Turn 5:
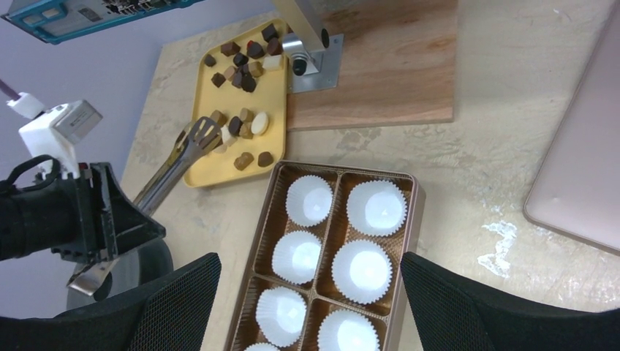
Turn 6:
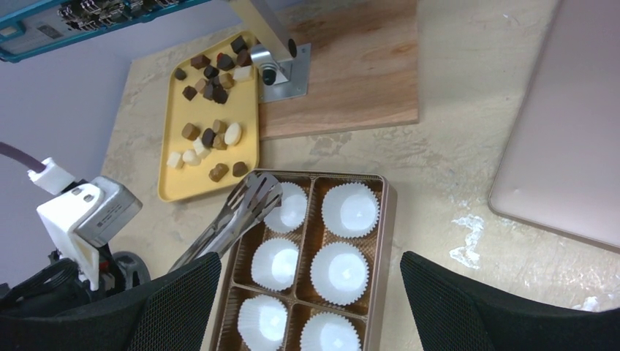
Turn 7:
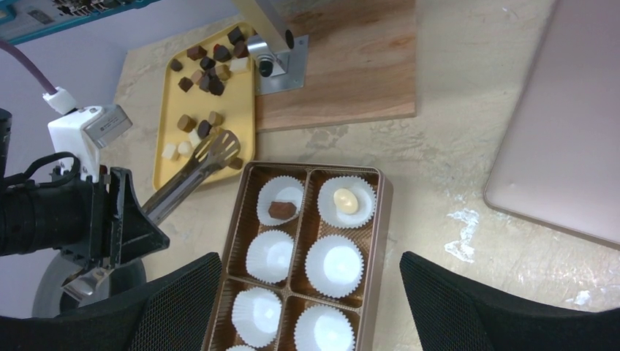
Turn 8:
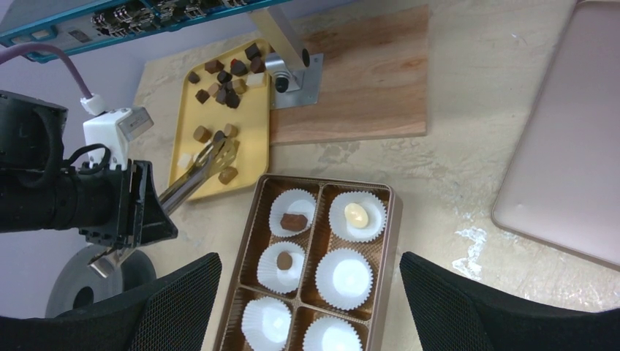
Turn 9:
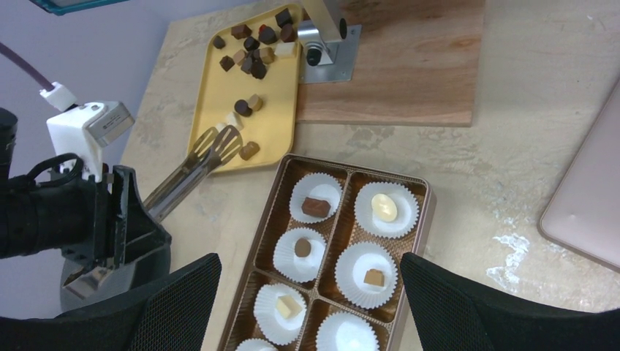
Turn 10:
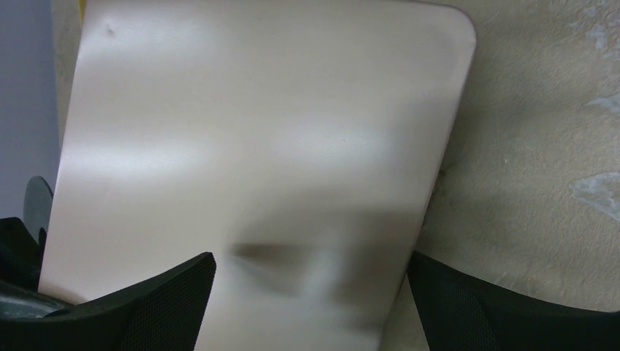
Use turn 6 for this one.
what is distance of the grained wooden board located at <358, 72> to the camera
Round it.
19 inches
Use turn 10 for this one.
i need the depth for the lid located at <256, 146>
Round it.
6 inches
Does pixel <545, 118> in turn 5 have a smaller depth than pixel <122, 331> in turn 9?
No
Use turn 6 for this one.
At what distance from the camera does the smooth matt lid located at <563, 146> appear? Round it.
13 inches
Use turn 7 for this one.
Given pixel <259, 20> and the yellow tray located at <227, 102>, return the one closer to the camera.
Pixel <259, 20>
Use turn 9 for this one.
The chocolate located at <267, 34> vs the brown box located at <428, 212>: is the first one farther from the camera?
Yes
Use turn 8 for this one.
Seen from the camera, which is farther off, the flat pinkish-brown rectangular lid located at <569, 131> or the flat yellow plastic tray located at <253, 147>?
The flat yellow plastic tray
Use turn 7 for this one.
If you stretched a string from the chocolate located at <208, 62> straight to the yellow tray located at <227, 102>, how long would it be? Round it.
4 inches
